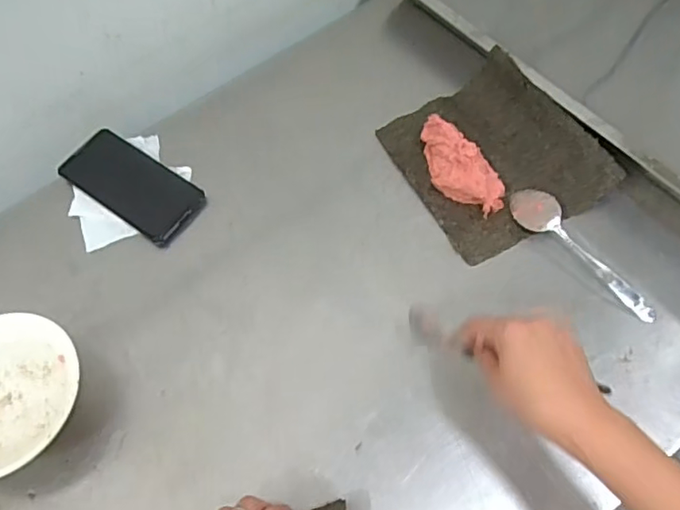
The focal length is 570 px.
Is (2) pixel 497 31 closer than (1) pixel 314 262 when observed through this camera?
No

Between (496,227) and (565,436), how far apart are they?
260 millimetres

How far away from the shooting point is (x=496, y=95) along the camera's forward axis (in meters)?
0.62

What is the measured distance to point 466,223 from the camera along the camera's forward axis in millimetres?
581

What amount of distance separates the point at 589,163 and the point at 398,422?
32.0 centimetres

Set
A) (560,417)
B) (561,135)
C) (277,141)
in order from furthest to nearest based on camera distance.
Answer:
(277,141)
(561,135)
(560,417)

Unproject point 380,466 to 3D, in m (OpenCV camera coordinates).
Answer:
(0.035, 0.180, 0.483)

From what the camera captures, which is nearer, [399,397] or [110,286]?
[399,397]

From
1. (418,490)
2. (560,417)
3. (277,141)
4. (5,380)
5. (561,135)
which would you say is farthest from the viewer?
(277,141)

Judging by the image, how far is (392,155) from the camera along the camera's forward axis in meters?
0.63

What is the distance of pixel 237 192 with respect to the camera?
627 mm

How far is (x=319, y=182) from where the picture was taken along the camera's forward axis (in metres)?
0.63

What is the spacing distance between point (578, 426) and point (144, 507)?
35.5 centimetres

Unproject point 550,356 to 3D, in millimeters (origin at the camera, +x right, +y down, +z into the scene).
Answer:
(144, 69, 388)

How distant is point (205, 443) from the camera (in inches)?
19.93

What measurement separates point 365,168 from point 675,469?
408 mm

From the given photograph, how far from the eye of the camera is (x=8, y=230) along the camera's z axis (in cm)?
62.2

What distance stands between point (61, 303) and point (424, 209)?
1.252 ft

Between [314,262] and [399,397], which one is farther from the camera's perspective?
[314,262]

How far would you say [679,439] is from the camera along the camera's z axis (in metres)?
0.47

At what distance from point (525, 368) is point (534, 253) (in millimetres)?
200

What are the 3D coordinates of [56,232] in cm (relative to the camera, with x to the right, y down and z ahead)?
(-30.4, -2.4, 61.0)

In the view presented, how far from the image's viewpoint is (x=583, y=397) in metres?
0.38
